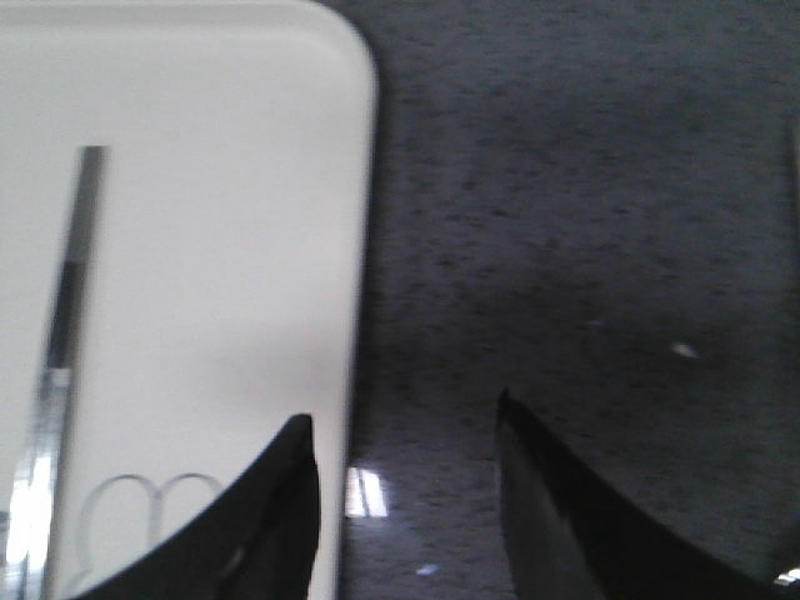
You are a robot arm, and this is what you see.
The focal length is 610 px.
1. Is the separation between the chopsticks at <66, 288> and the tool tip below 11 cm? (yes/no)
no
